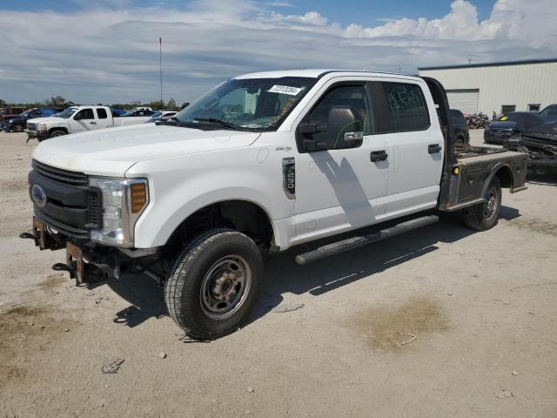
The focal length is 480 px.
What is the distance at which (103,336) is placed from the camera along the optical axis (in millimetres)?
3758

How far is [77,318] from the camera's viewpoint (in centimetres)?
403

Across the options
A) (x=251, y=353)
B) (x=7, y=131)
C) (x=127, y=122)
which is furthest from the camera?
(x=7, y=131)

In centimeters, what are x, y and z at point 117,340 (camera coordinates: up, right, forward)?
(-102, -125, 371)

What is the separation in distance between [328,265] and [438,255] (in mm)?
1457

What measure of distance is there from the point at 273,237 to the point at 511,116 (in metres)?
17.6

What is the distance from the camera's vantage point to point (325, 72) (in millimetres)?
4457

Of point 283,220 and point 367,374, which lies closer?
point 367,374

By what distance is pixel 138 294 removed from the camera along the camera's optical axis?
177 inches

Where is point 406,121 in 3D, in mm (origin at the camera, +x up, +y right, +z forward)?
(944, 1386, 5164)

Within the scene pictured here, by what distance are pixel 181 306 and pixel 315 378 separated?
107 centimetres

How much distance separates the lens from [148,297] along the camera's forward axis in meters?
4.46

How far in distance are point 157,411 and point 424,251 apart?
13.4 ft

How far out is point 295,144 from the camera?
3.97m

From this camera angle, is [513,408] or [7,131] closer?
[513,408]

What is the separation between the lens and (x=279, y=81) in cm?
457

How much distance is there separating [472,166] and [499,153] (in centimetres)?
140

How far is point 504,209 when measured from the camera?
8.32 metres

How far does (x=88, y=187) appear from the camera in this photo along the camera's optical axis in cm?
327

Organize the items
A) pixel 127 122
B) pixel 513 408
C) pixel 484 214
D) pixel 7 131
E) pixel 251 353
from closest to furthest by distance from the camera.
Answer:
pixel 513 408
pixel 251 353
pixel 484 214
pixel 127 122
pixel 7 131

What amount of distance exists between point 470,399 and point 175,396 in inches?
74.3

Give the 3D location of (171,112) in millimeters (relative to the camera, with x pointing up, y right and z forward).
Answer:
(5184, -5747, 25781)

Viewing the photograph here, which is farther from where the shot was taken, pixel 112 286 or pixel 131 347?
pixel 112 286
